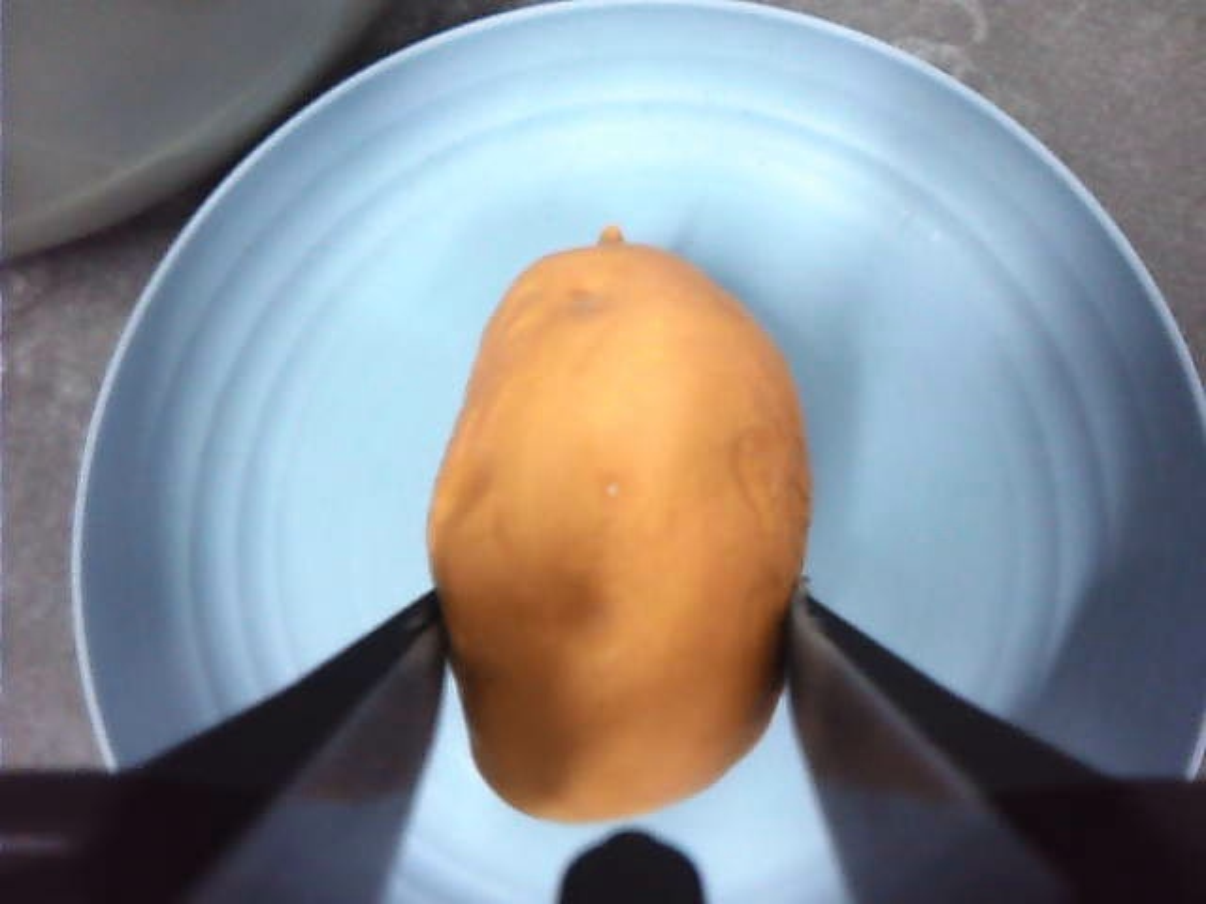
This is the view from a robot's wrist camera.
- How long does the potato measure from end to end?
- 8.3 cm
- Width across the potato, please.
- 5.3 cm
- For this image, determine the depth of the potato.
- 10.4 cm
